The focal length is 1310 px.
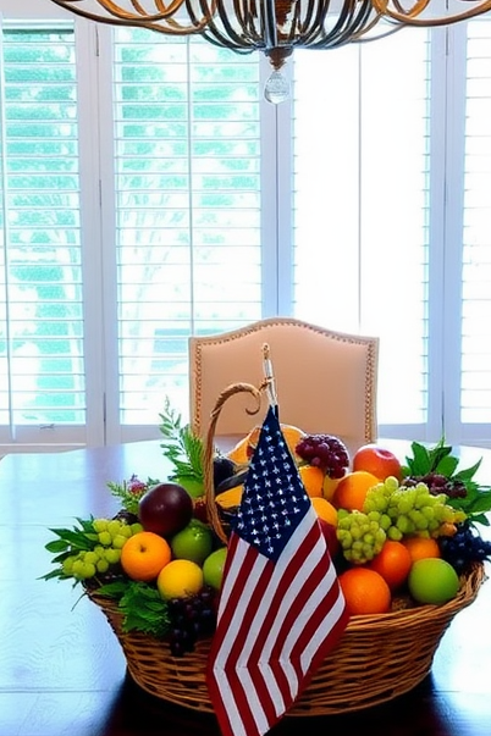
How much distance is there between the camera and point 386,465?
1881mm

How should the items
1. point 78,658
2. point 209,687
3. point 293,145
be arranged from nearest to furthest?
point 209,687 → point 78,658 → point 293,145

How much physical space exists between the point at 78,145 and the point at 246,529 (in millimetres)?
2840

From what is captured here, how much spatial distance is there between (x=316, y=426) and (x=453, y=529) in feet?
5.09

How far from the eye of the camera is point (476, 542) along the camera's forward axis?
1.70 metres

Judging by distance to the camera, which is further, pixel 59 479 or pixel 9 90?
pixel 9 90

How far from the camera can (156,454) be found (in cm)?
298

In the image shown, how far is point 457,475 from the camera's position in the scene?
6.08ft

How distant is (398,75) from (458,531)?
104 inches

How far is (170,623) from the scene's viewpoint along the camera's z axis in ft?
5.23

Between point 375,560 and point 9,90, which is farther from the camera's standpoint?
point 9,90

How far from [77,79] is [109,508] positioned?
78.3 inches

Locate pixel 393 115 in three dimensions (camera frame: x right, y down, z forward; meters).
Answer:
(0.47, -0.80, 4.11)

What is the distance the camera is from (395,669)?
5.48ft

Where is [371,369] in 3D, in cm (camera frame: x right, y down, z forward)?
(32, 0, 326)

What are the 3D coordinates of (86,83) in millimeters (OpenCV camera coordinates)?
(-504, -900, 4121)

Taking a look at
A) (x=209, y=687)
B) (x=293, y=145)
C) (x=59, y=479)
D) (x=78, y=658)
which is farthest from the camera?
(x=293, y=145)

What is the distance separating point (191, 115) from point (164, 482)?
2.58 m

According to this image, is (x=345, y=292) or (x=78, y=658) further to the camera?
(x=345, y=292)

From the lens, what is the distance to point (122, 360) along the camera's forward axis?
4.27 metres

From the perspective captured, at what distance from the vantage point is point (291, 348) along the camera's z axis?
328 cm

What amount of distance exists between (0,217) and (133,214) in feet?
1.40

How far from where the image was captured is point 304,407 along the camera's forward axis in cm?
327
